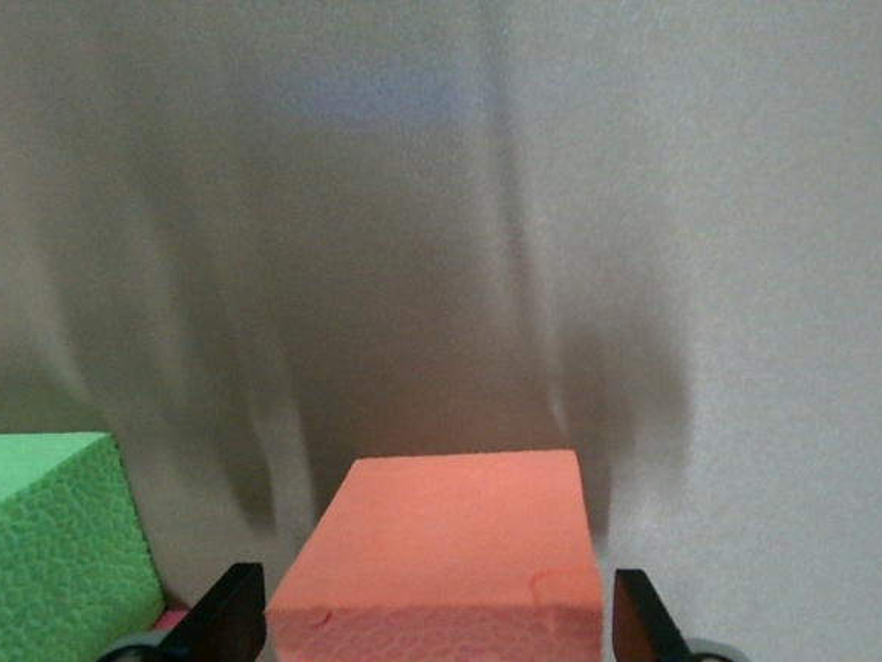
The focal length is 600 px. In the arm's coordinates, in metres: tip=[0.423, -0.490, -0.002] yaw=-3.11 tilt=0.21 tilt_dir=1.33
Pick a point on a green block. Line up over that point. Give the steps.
Green block: at (52, 552)
Where the gripper would land: (443, 582)
Error right in the image ≈ -0.089 m
Error up in the image ≈ 0.028 m
Image right, in the arm's axes = (cos(yaw), sin(yaw)) = (cos(-3.11), sin(-3.11)) = (-1.000, -0.032)
Image up, in the arm's axes = (-sin(yaw), cos(yaw)) = (0.032, -1.000)
Move = error right × image right + error up × image up = -0.089 × (-1.000, -0.032) + 0.028 × (0.032, -1.000) = (0.090, -0.025) m
New position = tip + move = (0.423, -0.490) + (0.090, -0.025) = (0.513, -0.515) m
Distance to move = √(0.090² + (-0.025)²) = 0.093 m
Lined up already (within 0.02 m)? 0.093 ≥ 0.02, so no
